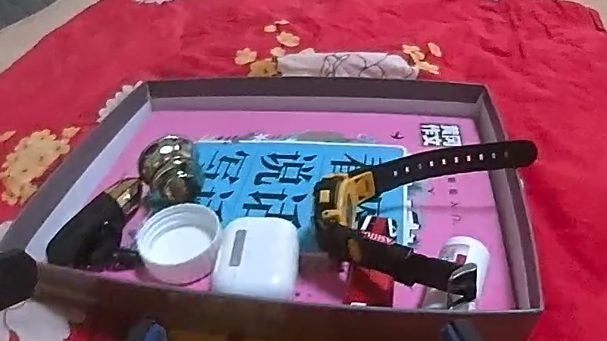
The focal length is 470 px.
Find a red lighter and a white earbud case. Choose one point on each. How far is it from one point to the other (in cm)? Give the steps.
Red lighter: pixel (369, 289), depth ≈ 22.8 cm
White earbud case: pixel (253, 265), depth ≈ 23.2 cm
Difference in the image plane ≈ 5.9 cm
Depth difference = 23.2 − 22.8 = 0.4 cm
Straight-line distance = √(difference in the image plane² + depth difference²) = √(5.9² + 0.4²) = 5.9 cm
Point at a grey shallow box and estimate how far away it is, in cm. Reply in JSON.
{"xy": [529, 245], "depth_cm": 21.7}
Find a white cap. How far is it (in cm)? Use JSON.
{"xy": [178, 242], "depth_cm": 27.1}
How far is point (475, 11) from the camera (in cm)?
57.0
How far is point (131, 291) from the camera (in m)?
0.221
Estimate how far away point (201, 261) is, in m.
0.251
